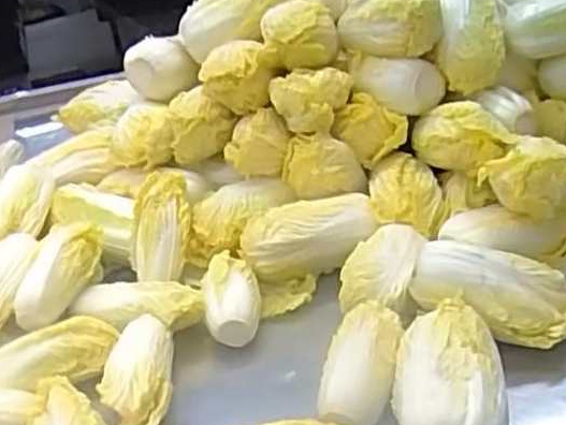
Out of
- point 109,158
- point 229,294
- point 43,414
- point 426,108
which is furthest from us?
point 109,158

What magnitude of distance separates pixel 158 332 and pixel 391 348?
7.75 inches

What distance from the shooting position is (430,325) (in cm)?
58.6

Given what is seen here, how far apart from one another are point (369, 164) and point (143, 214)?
0.236 meters

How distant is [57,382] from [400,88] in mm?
421

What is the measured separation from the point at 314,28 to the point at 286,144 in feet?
0.394

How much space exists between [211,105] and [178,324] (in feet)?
0.788

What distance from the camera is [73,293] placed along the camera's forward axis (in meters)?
0.680

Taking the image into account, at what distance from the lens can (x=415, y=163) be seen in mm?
761

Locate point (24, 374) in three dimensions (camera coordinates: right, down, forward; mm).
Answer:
(-211, 132, 627)

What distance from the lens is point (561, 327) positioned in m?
0.596

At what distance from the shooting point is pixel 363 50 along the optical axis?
0.789 m

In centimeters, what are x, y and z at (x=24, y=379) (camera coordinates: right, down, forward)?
(-20.9, 13.5, 62.1)

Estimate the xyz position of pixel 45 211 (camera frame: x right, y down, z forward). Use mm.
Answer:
(-244, -1, 788)

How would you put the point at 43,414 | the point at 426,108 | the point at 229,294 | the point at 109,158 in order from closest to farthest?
the point at 43,414
the point at 229,294
the point at 426,108
the point at 109,158

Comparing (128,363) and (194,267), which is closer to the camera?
(128,363)

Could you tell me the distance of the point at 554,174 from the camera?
61.7 cm

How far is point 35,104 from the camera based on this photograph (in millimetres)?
1205

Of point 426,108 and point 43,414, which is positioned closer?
point 43,414

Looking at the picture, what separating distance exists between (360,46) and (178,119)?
0.676ft

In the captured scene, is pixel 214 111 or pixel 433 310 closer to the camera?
pixel 433 310

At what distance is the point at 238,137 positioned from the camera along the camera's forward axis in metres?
0.769

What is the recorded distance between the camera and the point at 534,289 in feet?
1.998
